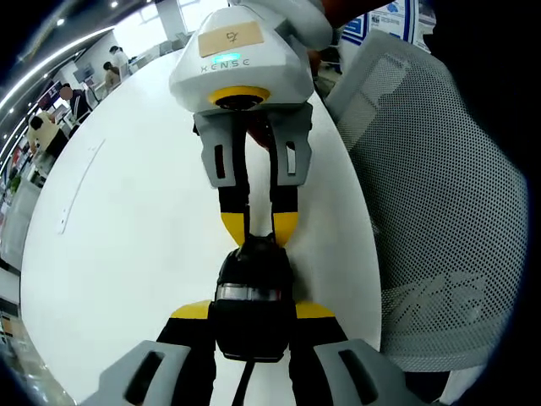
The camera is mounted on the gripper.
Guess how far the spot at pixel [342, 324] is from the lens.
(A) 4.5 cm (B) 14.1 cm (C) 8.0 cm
B

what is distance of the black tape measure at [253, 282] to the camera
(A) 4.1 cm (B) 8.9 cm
B

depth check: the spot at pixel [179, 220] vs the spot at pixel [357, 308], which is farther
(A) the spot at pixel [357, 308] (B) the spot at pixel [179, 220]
B

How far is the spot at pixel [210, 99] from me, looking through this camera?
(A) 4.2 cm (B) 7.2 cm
B

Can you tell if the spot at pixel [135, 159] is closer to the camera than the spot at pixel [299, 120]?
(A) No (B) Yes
A

